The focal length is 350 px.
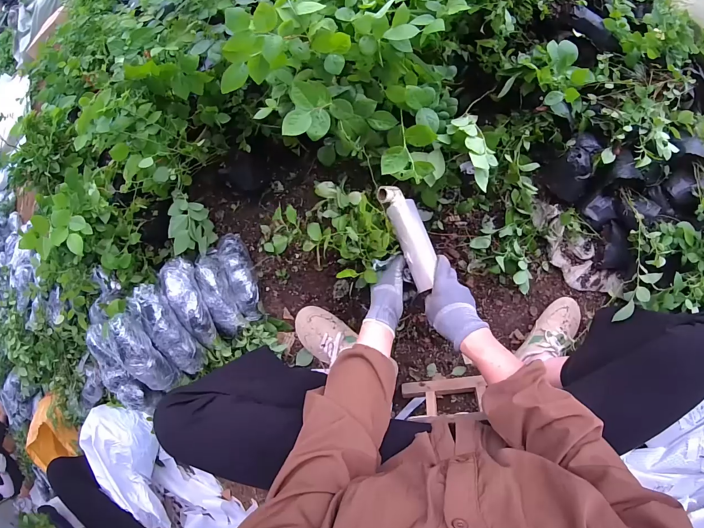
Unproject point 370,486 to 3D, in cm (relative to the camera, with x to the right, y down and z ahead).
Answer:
(1.1, 20.0, 26.4)

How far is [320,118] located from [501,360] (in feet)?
1.317

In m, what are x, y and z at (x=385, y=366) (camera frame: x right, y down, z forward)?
(0.044, 0.138, 0.448)

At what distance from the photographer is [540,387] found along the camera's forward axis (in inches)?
13.84

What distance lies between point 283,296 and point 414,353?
0.313 metres

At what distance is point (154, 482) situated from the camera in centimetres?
84.8

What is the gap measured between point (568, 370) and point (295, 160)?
72.9cm

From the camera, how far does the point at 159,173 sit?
1.858 ft

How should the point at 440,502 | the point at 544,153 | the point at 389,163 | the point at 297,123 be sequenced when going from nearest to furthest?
the point at 440,502 → the point at 297,123 → the point at 389,163 → the point at 544,153

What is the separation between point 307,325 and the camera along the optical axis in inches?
28.00

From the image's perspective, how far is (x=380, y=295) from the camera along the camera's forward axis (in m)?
0.546

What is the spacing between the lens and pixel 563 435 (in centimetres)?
29.5

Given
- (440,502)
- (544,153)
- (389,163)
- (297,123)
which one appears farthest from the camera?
(544,153)

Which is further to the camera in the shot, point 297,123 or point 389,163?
point 389,163

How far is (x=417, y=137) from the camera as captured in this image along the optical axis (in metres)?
0.456

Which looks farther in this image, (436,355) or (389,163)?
(436,355)

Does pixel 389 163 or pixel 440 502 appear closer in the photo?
pixel 440 502

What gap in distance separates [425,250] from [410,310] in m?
0.196

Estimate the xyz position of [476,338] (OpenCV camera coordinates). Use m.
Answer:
(0.168, 0.103, 0.441)

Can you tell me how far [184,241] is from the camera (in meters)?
0.634

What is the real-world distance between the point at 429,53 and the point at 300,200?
1.371ft

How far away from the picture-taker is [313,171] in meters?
0.772

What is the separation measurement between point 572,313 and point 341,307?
1.607ft
